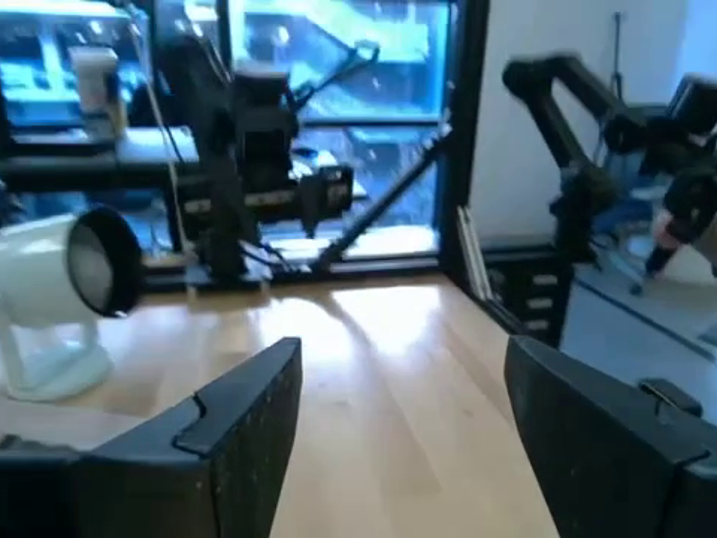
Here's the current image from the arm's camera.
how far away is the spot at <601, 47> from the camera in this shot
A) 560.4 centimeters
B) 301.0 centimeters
B)
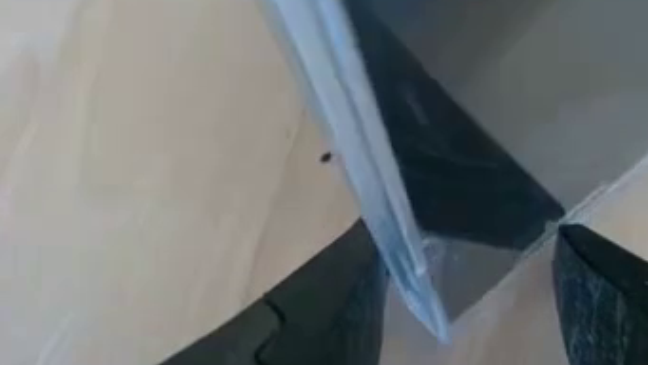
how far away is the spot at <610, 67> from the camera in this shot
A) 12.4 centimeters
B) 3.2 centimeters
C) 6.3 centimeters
A)
